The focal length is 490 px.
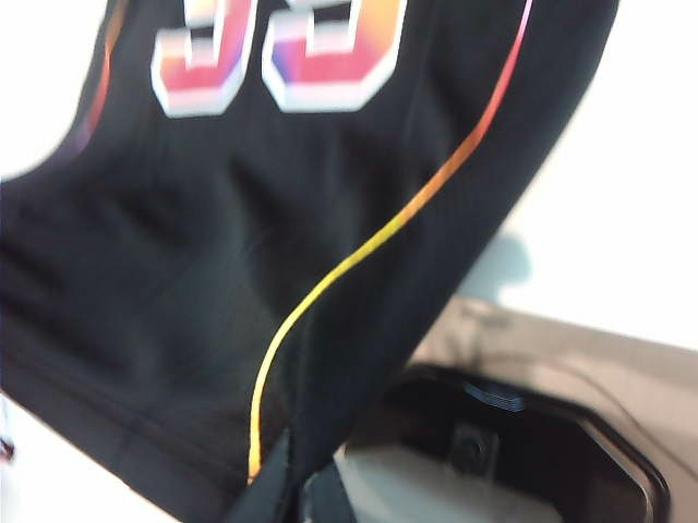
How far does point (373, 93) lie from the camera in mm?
287

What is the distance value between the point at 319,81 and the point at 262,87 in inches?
1.90

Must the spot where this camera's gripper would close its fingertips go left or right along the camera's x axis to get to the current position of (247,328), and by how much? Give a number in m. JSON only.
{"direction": "left", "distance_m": 0.054}

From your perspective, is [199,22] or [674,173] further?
[199,22]

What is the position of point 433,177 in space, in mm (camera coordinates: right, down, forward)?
(40, -43, 254)

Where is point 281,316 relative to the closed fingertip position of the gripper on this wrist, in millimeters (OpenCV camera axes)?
(-32, -5, 182)

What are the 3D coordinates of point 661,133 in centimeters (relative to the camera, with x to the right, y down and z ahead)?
(12.8, -5.3, 20.9)

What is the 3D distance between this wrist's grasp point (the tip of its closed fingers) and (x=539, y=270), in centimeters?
16.7

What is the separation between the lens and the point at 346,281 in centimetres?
26.0

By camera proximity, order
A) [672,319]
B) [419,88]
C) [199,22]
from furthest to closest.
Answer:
[199,22] > [419,88] > [672,319]

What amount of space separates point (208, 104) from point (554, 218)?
0.851 feet

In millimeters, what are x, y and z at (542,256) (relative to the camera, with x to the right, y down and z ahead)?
(87, -2, 230)

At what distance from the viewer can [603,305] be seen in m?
0.21

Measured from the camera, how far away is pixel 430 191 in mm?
253

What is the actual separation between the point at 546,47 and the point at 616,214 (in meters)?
0.09

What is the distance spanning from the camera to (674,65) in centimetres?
20.8

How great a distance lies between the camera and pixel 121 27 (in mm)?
418

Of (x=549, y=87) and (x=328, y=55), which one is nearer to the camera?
(x=549, y=87)

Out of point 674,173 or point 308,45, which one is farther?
point 308,45

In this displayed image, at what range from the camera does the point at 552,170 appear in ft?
0.77

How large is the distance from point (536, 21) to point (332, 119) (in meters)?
0.12

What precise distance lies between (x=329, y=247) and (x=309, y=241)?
1.7 cm

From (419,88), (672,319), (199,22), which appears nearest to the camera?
(672,319)

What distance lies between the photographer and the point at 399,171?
26.6 centimetres

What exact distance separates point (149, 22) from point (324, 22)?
0.17 metres

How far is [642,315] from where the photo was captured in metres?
0.21
